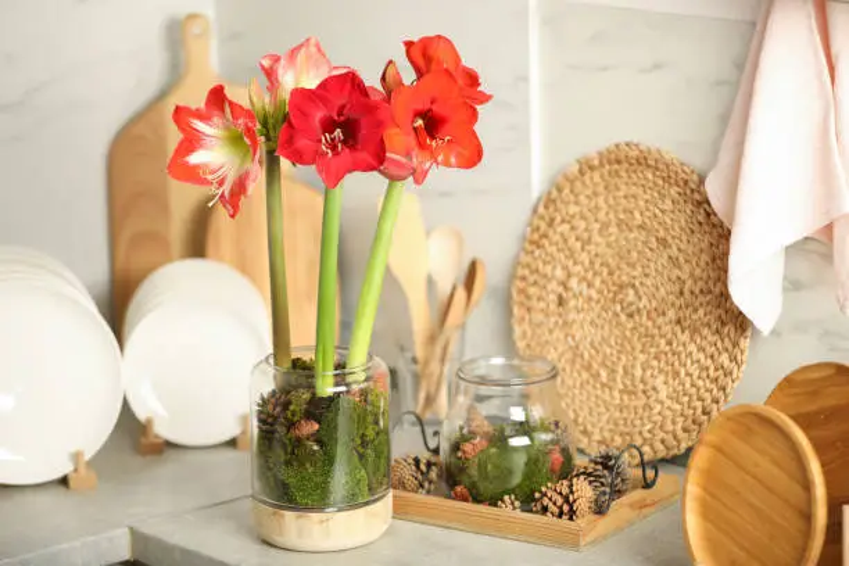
Input: I'd like the real length of the glass jar vase at (321,452), please.
Options: 160 cm | 82 cm | 42 cm | 22 cm
Output: 22 cm
Input: Width of the kitchen utensil set at (450,298) greater than 18 cm?
Options: No | Yes
Output: No
Input: Compared to 40 cm, is the glass jar vase at (321,452) wider?
Options: Yes | No
Output: No
Input: Between the kitchen utensil set at (450,298) and the woven wicker placemat, which object is physically bigger?
Options: the woven wicker placemat | the kitchen utensil set
Output: the woven wicker placemat
